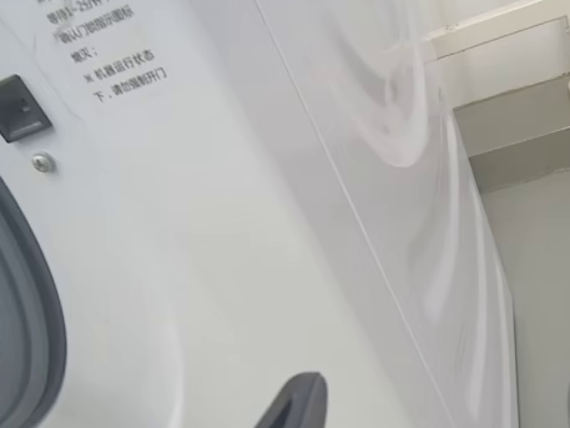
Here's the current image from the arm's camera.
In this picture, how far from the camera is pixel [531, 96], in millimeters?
1030 millimeters.
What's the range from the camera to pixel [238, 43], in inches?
9.5 inches.
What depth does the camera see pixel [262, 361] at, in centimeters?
Estimated at 29.3 centimeters.
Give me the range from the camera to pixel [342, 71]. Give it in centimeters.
Around 33.6 centimeters.
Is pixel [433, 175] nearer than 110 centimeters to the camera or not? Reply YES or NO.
YES
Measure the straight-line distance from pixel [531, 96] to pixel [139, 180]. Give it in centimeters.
The distance is about 92.9 centimeters.
